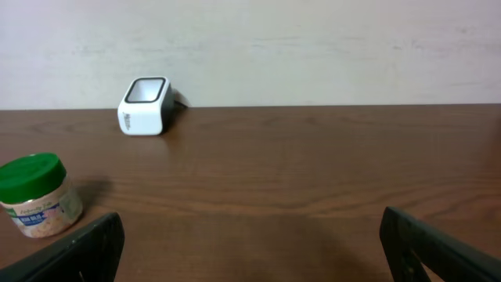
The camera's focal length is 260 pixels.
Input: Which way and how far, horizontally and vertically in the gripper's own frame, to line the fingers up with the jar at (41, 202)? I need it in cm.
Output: left: 23.0; down: 10.7
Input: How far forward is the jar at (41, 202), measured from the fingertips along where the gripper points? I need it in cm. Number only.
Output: 15.1
